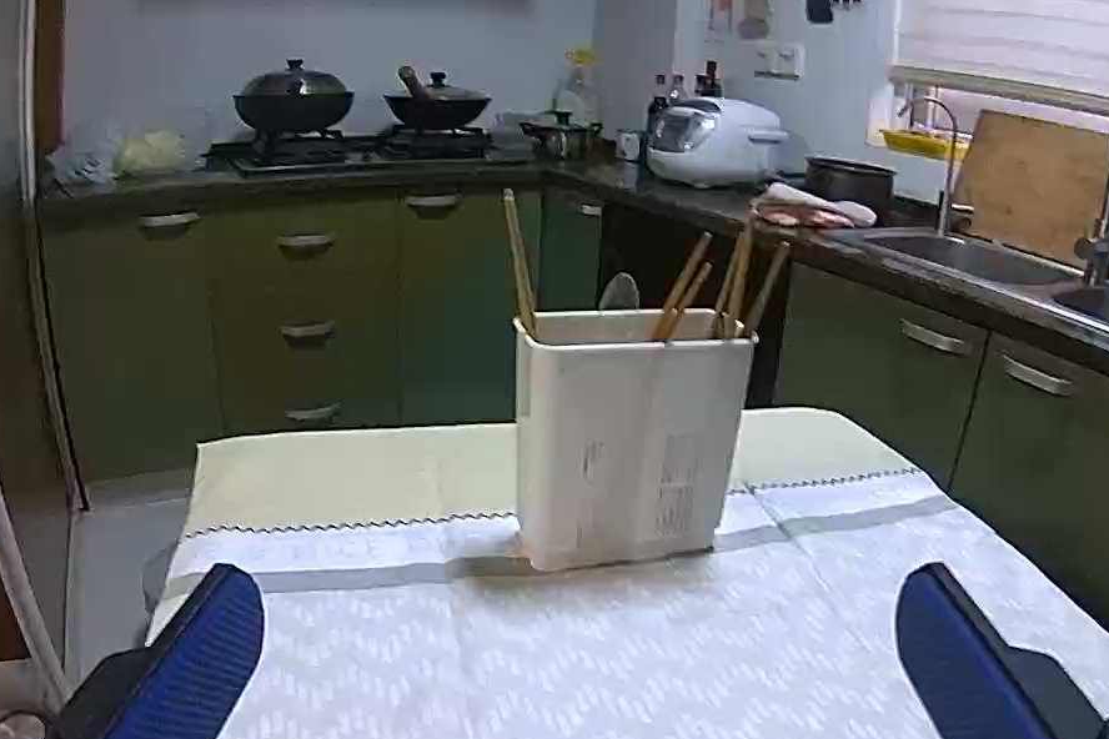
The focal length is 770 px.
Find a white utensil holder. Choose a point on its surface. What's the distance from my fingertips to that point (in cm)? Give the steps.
Where the fingertips would meet: at (577, 560), depth ~ 13.1 cm
White utensil holder: at (622, 421), depth ~ 46.0 cm
Forward = object depth - fingertip depth = 46.0 - 13.1 = 32.9 cm
Right of the fingertips ~ 2.6 cm
Down from the fingertips ~ 0.2 cm
Total distance = sqrt(forward**2 + right**2 + down**2) = sqrt(32.9**2 + 2.6**2 + 0.2**2) = 33.0 cm
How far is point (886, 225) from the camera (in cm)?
155.4
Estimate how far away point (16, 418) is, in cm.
115.5
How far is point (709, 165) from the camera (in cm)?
170.4
